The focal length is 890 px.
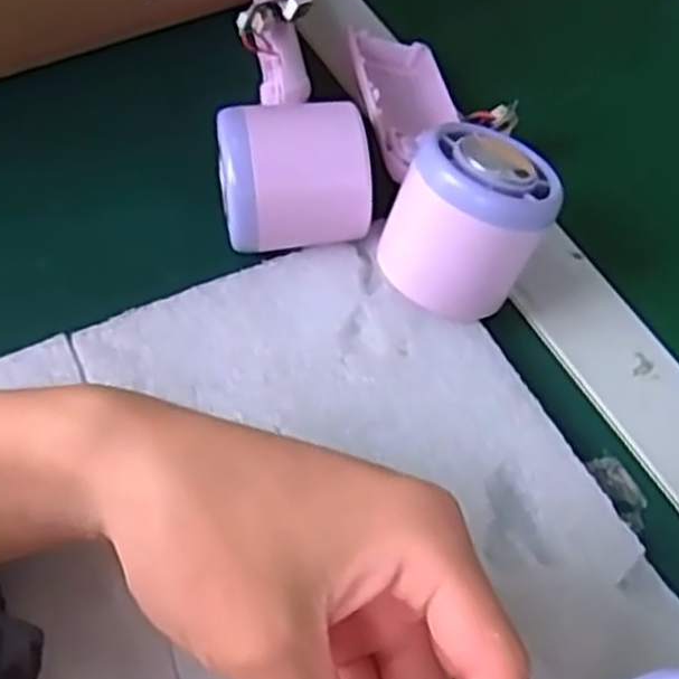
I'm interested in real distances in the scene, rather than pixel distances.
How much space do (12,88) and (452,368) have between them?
0.26 metres

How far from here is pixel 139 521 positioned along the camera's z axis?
21.1cm

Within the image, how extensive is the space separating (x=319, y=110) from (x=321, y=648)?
0.21 metres

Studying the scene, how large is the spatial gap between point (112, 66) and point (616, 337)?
275mm

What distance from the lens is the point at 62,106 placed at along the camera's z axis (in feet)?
1.45

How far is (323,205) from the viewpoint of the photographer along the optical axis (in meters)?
0.35

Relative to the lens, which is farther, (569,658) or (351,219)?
(351,219)

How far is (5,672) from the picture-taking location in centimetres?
23.5

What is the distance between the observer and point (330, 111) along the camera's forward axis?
347 mm

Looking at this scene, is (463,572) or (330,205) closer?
(463,572)

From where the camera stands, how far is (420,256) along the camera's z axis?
322 mm

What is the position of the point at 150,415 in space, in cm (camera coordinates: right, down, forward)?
(-4.7, 1.9, 22.6)

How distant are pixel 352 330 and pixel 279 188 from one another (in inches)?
2.50

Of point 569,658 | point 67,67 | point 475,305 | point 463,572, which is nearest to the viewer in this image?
point 463,572

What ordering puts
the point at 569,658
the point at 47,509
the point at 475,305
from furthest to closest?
the point at 475,305
the point at 569,658
the point at 47,509

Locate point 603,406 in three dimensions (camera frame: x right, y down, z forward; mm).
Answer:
(100, 26, 334)

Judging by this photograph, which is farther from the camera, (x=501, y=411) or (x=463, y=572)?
(x=501, y=411)

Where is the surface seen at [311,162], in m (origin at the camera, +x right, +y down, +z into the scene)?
(-0.011, -0.069, 0.348)

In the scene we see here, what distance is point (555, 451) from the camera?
31.0 centimetres

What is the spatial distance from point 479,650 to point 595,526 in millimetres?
106

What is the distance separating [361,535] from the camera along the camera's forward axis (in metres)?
0.21

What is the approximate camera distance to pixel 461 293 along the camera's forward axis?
32.4 centimetres

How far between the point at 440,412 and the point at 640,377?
8.5 cm
